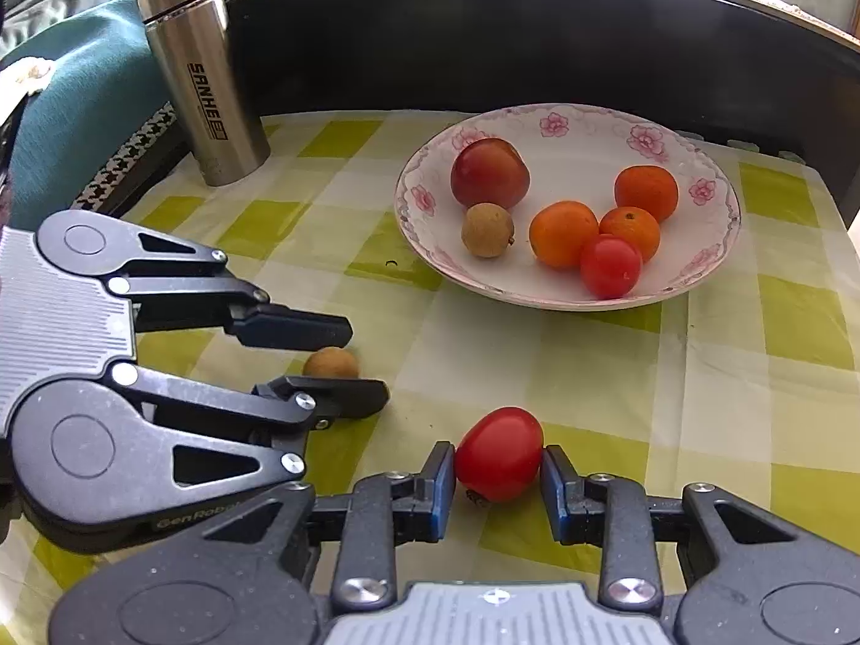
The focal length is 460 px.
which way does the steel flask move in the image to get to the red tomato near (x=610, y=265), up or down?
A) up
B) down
B)

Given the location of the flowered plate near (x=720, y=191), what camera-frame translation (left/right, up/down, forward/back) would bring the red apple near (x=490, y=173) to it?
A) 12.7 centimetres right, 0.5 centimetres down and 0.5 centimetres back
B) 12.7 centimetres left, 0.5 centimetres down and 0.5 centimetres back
A)

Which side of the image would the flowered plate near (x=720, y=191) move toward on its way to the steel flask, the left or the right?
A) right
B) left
B)

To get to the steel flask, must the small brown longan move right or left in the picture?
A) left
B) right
A)

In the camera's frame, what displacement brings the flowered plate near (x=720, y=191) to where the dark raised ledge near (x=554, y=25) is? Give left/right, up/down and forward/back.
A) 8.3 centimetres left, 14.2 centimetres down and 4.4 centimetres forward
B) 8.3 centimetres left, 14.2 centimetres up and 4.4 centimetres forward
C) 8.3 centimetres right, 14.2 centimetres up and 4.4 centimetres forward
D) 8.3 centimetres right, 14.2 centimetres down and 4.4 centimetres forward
B)

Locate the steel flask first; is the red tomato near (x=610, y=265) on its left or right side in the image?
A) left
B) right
B)

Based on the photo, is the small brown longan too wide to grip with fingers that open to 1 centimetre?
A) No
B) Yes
B)

